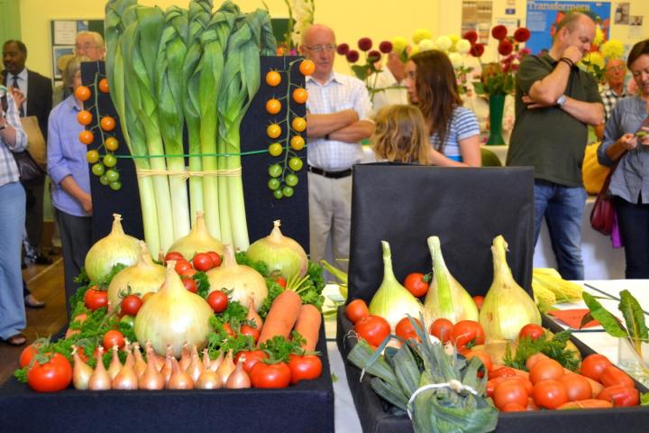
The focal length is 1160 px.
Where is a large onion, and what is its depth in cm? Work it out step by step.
Pixel: (173, 317)
Edge pixels: (159, 354), (175, 262)
Size in pixels = sqrt((175 - 159)**2 + (354 - 262)**2) = 93 px
Actual size ~ 22.0 cm
Depth = focal length * actual size / size in pixels = 1160 * 22.0 / 93 = 274.4 cm
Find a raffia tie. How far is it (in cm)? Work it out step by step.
Pixel: (188, 172)
Edge pixels: (136, 172), (241, 172)
Size in pixels = 241 - 136 = 105 px
Actual size ~ 30.4 cm
Depth = focal length * actual size / size in pixels = 1160 * 30.4 / 105 = 335.8 cm
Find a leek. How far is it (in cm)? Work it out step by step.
Pixel: (173, 111)
Edge pixels: (169, 6), (178, 237)
Size in pixels = sqrt((178 - 169)**2 + (237 - 6)**2) = 231 px
Actual size ~ 64.9 cm
Depth = focal length * actual size / size in pixels = 1160 * 64.9 / 231 = 325.9 cm
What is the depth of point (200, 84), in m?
3.235
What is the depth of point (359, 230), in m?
3.147
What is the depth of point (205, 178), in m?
3.377
